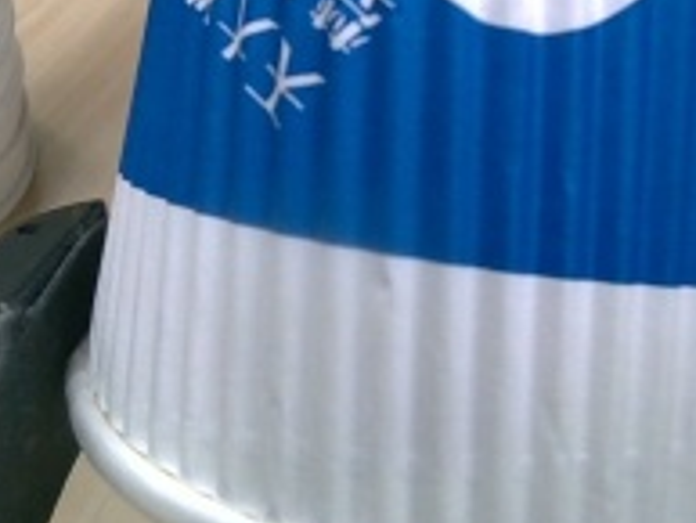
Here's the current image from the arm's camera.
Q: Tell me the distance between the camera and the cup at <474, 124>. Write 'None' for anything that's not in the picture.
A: 5.3 cm
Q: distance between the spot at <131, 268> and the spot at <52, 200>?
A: 15.6 cm
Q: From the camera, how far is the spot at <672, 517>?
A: 6.1 cm
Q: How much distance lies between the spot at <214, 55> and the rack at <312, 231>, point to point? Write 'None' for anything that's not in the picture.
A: None
